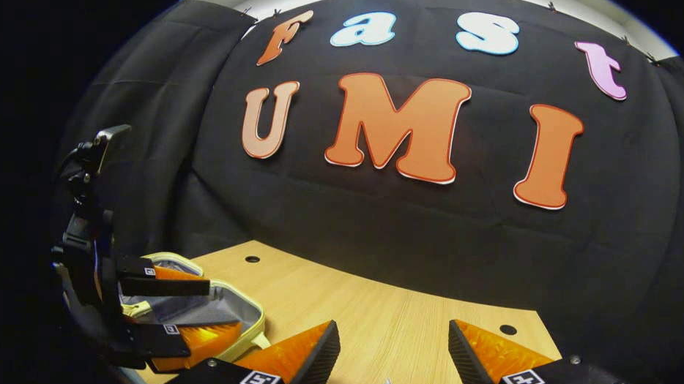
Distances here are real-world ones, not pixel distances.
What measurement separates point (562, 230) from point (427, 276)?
1.378 feet

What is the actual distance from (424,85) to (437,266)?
0.570 metres

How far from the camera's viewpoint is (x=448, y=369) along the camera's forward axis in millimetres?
296

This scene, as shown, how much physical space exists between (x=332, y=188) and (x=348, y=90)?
335 mm

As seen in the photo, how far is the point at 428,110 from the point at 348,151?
248mm

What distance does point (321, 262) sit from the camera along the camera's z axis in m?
0.763

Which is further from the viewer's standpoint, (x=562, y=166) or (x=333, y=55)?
(x=333, y=55)

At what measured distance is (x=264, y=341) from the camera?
0.338 m

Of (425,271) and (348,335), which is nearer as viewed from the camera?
(348,335)

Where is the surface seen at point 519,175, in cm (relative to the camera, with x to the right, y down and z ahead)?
(42.3, -6.0, 45.3)

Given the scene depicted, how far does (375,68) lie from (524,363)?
75.1 centimetres

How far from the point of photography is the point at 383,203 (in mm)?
629

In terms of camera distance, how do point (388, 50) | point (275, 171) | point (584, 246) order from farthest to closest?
point (275, 171)
point (388, 50)
point (584, 246)

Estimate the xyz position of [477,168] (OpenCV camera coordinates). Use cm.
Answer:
(32.2, -7.4, 50.2)

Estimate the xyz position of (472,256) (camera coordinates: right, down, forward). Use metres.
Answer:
(0.342, 0.191, 0.531)

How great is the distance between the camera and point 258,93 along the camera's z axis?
808 millimetres

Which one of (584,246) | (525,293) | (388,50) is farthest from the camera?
(388,50)

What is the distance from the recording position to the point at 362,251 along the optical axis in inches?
26.91

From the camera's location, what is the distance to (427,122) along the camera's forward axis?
21.51 inches

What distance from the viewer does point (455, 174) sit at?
1.735 ft

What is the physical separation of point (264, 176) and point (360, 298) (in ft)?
1.836

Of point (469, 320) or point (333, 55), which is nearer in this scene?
point (469, 320)

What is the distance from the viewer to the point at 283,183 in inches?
30.46
